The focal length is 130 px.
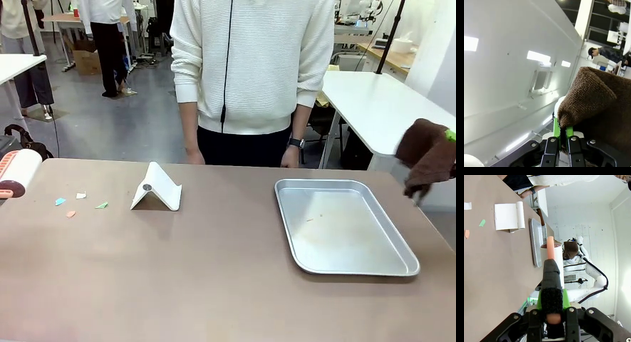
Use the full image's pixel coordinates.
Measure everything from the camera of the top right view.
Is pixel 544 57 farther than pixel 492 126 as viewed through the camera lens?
Yes

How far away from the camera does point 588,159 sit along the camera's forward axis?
0.300 ft

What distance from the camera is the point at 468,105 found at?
5.226 ft

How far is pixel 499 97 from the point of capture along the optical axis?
2.151m

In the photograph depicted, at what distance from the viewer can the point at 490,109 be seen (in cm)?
204.6

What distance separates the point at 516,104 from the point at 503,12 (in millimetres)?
1886

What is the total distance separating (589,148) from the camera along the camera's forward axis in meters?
0.089

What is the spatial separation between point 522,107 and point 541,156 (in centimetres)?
292.4

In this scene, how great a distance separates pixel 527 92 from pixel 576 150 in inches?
114.47

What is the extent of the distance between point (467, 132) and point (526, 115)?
1.713m

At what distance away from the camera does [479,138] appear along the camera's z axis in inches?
76.42

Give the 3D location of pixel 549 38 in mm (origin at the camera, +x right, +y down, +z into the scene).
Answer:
(68, -1131, 3035)

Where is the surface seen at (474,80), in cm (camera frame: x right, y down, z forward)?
(-101.2, -5.2, 158.1)

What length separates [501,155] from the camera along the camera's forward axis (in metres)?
2.706

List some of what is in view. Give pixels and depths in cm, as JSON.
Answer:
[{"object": "brown cloth", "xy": [609, 108], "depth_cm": 12.8}]

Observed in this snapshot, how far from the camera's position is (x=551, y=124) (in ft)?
16.706

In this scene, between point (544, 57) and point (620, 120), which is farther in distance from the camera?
point (544, 57)

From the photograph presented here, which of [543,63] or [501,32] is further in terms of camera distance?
[543,63]
